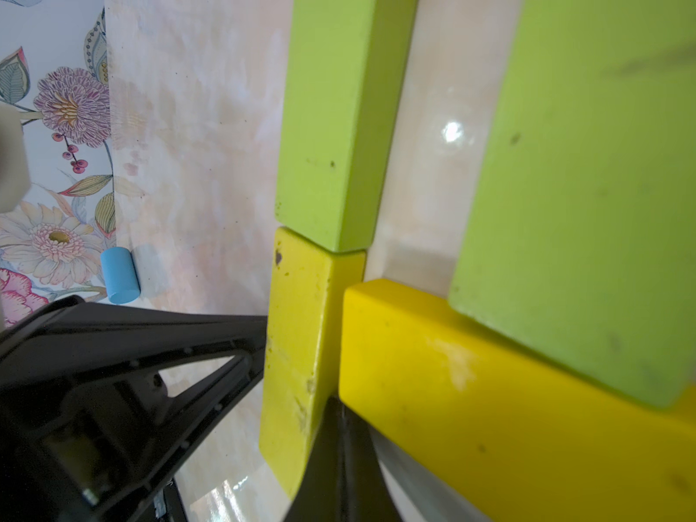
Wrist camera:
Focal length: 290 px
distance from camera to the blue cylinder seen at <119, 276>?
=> 13.0 inches
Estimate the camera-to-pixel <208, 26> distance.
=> 5.7 inches
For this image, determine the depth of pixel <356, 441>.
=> 3.0 inches
